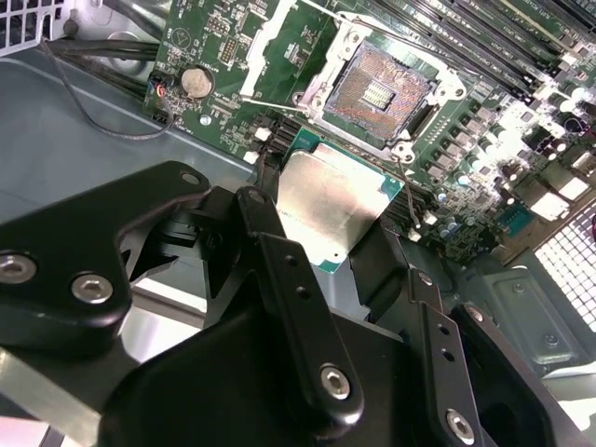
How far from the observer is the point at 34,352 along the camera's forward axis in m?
0.059

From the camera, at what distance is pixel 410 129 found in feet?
0.868

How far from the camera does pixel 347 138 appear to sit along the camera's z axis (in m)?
0.269

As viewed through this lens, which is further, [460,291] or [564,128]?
[460,291]

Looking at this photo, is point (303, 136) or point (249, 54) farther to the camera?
point (249, 54)

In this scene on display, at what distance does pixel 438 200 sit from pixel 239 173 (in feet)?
0.509

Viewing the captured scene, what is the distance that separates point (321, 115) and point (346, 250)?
0.135 meters

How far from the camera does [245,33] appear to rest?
0.233 metres

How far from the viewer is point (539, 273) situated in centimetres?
26.9

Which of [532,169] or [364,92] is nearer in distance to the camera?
[364,92]

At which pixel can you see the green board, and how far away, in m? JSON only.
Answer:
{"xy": [223, 36], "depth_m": 0.234}

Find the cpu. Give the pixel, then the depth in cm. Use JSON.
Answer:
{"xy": [326, 199], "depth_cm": 15.0}

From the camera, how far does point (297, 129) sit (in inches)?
10.43

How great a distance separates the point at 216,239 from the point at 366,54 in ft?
0.591

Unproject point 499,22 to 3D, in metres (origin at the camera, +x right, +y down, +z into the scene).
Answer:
(0.124, -0.120, 0.222)

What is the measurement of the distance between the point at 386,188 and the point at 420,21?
0.435 ft

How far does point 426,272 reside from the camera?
296 millimetres

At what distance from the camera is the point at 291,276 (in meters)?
0.083

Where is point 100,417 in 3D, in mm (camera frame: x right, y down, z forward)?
(-30, 30, 55)
